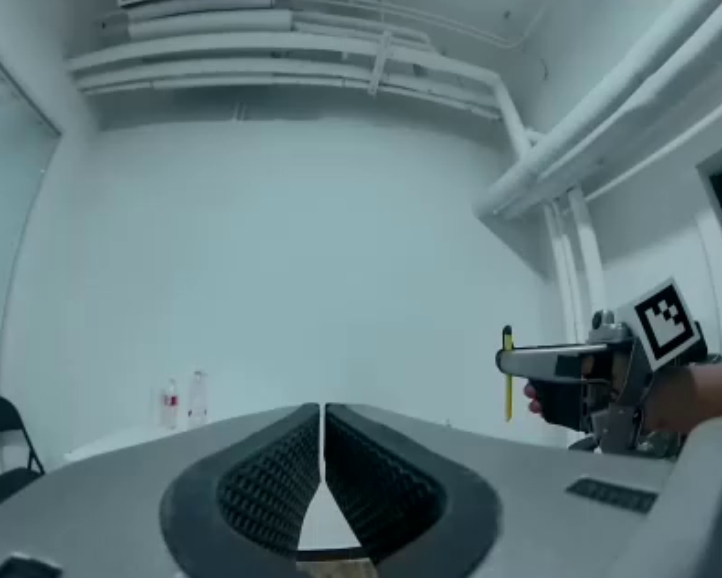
The spot at pixel (200,211) is at a depth of 1.4 m.
Looking through the camera, the spot at pixel (216,341) is about 1.3 m away.
Measured from the camera, the spot at pixel (185,194) is 1.4 m away.
In camera coordinates, the spot at pixel (428,401) has a depth of 1.5 m.
From where the picture was taken, the spot at pixel (97,160) is about 1.3 m away.
The spot at pixel (97,160) and the spot at pixel (426,231) sit about 2.4 m from each other.
From where the picture was taken, the spot at pixel (426,231) is about 1.7 m away.
The real-world distance between the spot at pixel (216,341) and the spot at pixel (428,401) is approximately 1.2 m.
